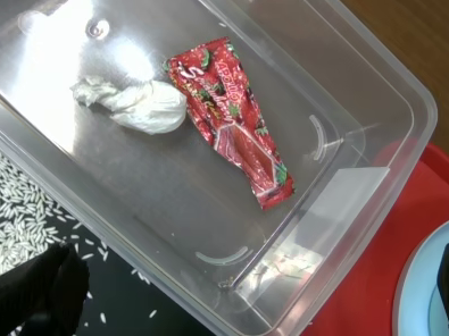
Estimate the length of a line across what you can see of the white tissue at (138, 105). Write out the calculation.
True size ≈ 7.7 cm
Opposite edges: (79, 101), (185, 109)
Size in the image = √((185 - 79)² + (109 - 101)²) = 106 px
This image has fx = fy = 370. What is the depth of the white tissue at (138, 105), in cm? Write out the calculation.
Depth = focal length · true size / size in the image = 370 · 7.7 / 106 = 26.9 cm
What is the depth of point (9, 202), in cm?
24.3
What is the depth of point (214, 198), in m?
0.281
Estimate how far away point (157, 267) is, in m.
0.168
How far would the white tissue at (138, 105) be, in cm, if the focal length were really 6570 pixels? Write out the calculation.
Depth = focal length · true size / size in the image = 6570 · 7.7 / 106 = 477.3 cm
